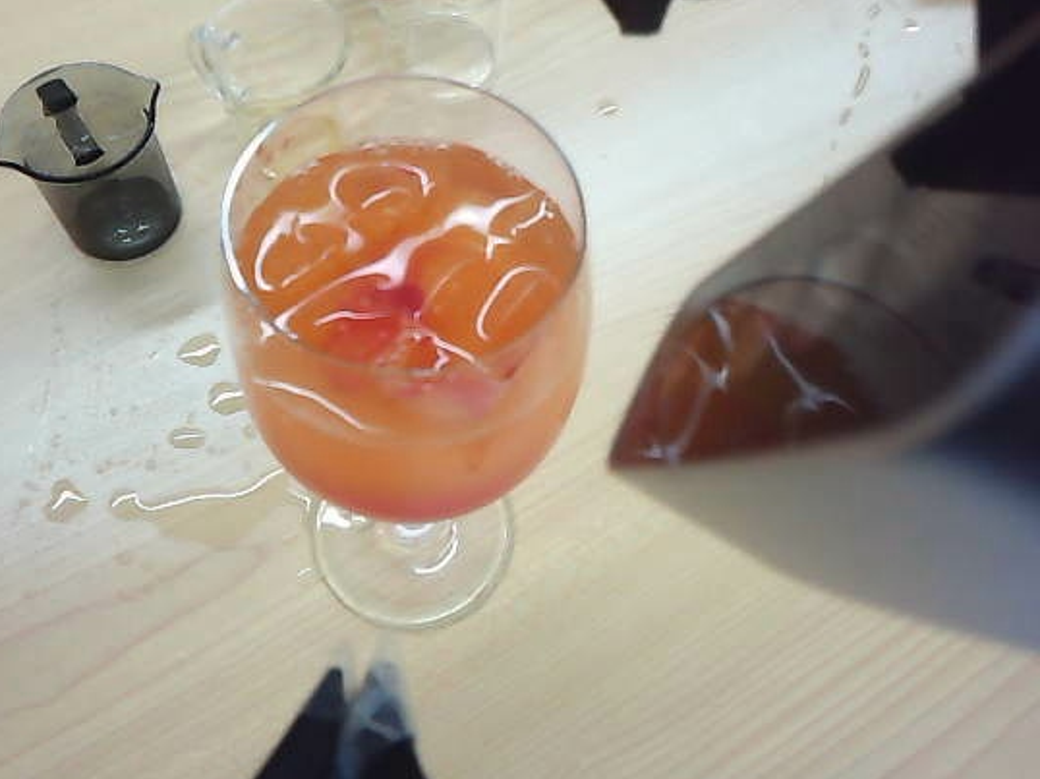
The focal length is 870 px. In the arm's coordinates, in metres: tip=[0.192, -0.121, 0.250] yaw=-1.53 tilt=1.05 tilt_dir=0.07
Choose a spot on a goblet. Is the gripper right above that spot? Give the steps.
Goblet: at (406, 341)
Going straight down, the gripper lands: below the image
Gap right in the image ≈ 0.000 m
Gap up in the image ≈ 0.072 m
Image right, in the arm's axes = (cos(yaw), sin(yaw)) = (cos(-1.53), sin(-1.53)) = (0.041, -0.999)
Image up, in the arm's axes = (-sin(yaw), cos(yaw)) = (0.999, 0.041)
Move = gap right × image right + gap up × image up = 0.000 × (0.041, -0.999) + 0.072 × (0.999, 0.041) = (0.072, 0.003) m
Target = tip + move = (0.192, -0.121) + (0.072, 0.003) = (0.264, -0.118) m
Length of the move = √(0.072² + 0.003²) = 0.072 m
Lined up (within 0.02 m)? 0.072 ≥ 0.02, so no
